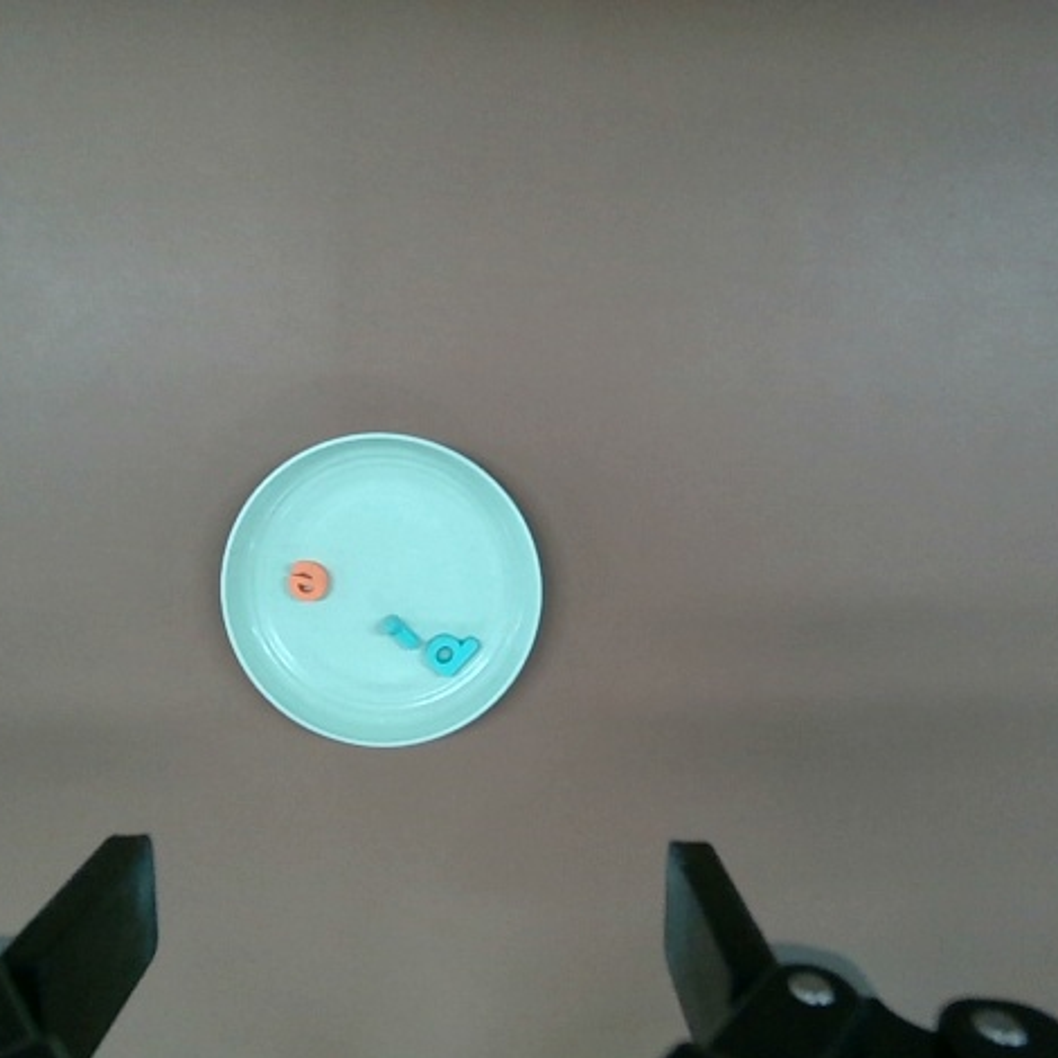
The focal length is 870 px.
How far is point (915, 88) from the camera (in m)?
0.515
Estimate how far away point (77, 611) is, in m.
0.571
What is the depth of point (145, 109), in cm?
52.2
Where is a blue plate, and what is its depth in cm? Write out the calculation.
Position in the image: (417, 635)
Opposite edges: (221, 590), (541, 590)
Size in the image = 541 - 221 = 320 px
Physical size ≈ 19.9 cm
Distance from the camera = focal length · physical size / size in the image = 870 · 19.9 / 320 = 54.1 cm
